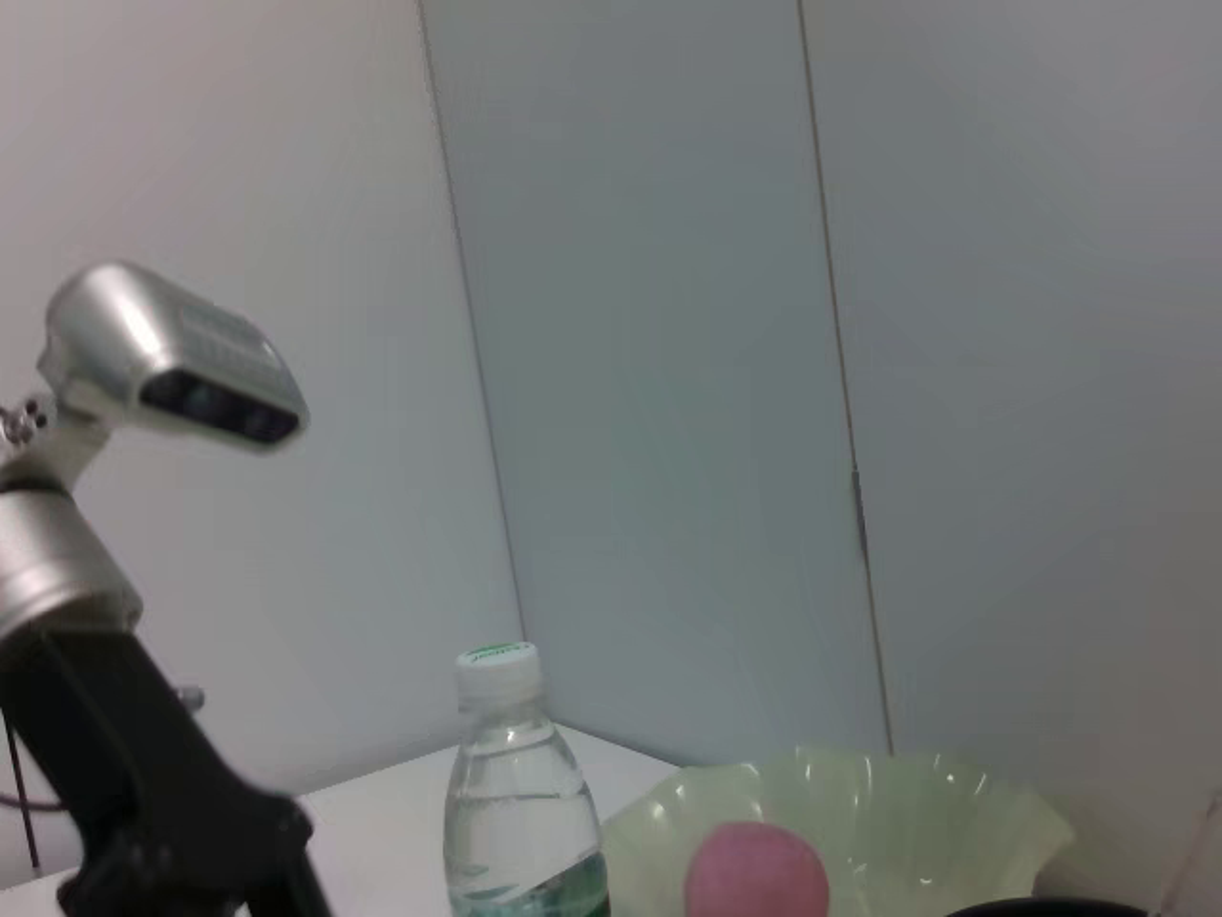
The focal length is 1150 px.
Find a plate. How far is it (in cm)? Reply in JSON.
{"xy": [955, 824], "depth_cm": 57.4}
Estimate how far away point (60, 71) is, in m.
0.787
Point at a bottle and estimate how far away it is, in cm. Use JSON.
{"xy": [512, 805], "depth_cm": 41.7}
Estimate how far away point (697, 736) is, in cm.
79.1
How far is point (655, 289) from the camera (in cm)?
74.8
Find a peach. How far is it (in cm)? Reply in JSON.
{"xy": [758, 877], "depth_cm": 51.0}
